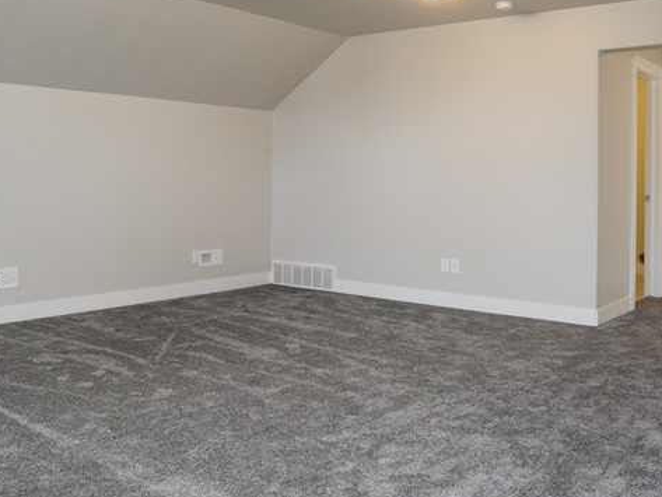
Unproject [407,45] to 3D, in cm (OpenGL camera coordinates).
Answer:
(70, 188, -669)

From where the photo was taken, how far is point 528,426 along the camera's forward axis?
3606 millimetres

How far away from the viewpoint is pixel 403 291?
6.93 meters

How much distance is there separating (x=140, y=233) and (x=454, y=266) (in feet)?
9.16

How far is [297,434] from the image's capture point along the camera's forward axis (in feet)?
11.3

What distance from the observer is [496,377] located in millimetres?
4443

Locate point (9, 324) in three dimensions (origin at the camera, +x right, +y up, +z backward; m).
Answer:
(-2.46, -0.56, -5.67)

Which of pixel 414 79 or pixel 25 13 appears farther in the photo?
pixel 414 79

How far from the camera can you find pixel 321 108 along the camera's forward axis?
24.1 ft

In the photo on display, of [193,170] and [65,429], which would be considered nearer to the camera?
[65,429]

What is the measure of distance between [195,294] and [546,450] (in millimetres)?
4386

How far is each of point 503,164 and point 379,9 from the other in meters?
1.66

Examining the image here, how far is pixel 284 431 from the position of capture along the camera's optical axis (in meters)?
3.48

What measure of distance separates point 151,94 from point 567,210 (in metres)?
3.67

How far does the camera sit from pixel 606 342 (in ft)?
17.7

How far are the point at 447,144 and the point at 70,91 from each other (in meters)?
3.25

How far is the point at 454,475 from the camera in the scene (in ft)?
9.90

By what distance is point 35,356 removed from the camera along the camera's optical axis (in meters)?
4.75

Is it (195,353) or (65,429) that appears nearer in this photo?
(65,429)

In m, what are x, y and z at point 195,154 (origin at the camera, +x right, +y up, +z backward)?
(-1.30, 0.91, -6.98)

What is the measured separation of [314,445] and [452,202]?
367 cm

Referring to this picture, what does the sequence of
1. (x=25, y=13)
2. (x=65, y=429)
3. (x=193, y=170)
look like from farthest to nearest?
(x=193, y=170)
(x=25, y=13)
(x=65, y=429)

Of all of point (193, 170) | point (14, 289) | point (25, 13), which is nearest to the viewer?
point (25, 13)
